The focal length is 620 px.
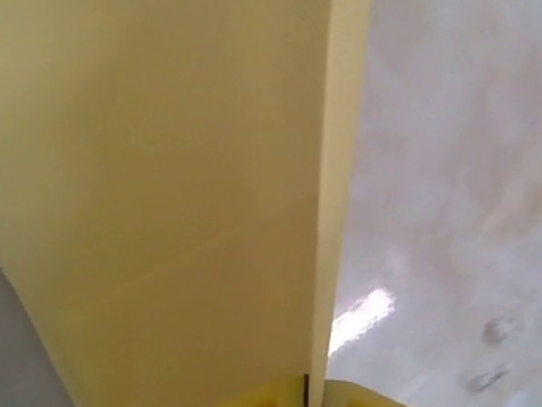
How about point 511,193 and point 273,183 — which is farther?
point 511,193

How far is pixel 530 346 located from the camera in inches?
5.28

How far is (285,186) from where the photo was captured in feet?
0.358

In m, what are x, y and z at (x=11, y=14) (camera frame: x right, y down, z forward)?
(-0.038, -0.028, 0.092)

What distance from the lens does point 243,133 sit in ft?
0.348

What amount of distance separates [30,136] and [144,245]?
0.93 inches

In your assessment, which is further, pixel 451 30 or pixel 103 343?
pixel 451 30

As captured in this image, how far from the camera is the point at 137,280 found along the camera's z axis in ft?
0.328

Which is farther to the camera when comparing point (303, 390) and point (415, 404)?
point (415, 404)

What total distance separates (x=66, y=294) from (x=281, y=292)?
35 millimetres

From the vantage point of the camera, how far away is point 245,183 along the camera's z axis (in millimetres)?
106

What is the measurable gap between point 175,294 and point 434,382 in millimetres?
57

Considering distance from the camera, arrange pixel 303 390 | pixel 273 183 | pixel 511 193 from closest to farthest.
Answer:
pixel 303 390 → pixel 273 183 → pixel 511 193

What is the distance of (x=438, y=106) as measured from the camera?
0.124 metres

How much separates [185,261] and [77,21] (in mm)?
41

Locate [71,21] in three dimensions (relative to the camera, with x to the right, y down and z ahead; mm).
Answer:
(-30, -28, 95)

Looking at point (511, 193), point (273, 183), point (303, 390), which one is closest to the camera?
point (303, 390)

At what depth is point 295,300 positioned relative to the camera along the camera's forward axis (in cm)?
11.0

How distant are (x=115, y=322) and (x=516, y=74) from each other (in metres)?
0.096

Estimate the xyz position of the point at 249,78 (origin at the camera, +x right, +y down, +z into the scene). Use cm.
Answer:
(-0.4, -2.2, 10.7)

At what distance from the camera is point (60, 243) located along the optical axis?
0.314 ft

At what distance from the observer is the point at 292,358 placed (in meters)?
0.109

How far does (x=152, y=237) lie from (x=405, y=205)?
0.050 meters
